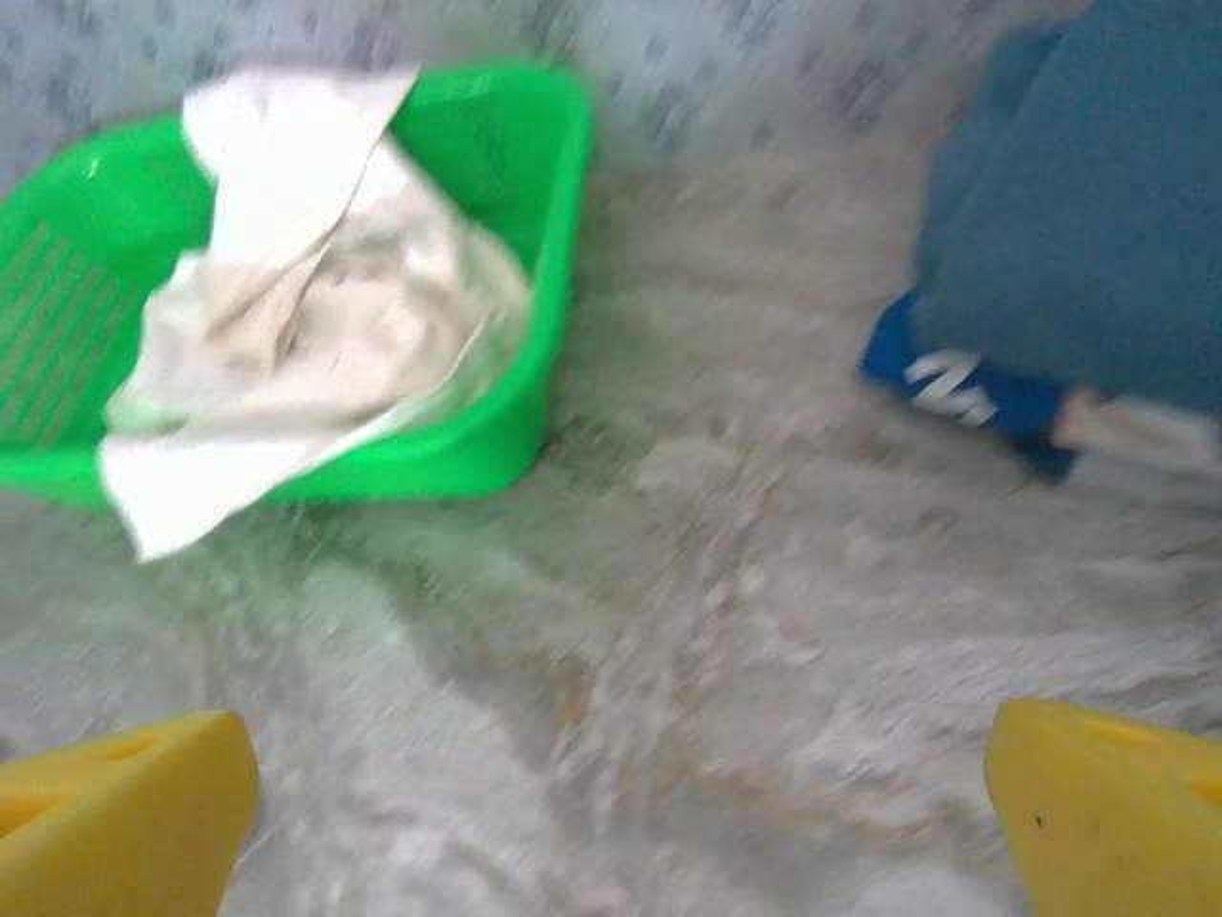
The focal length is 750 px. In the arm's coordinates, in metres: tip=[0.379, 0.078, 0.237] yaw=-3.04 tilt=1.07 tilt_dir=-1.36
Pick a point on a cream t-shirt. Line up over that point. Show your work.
Cream t-shirt: pixel (306, 306)
Going straight down, the gripper lands at: (748, 897)
Error right in the picture ≈ -0.210 m
Error up in the picture ≈ 0.295 m
Picture right, in the arm's axes = (cos(yaw), sin(yaw)) = (cos(-3.04), sin(-3.04)) = (-0.995, -0.101)
Picture up, in the arm's axes = (-sin(yaw), cos(yaw)) = (0.101, -0.995)
Move = error right × picture right + error up × picture up = -0.210 × (-0.995, -0.101) + 0.295 × (0.101, -0.995) = (0.239, -0.272) m
New position = tip + move = (0.379, 0.078) + (0.239, -0.272) = (0.618, -0.194) m
Length of the move = √(0.239² + (-0.272)²) = 0.362 m
Lined up already (within 0.02 m)? 0.362 ≥ 0.02, so no
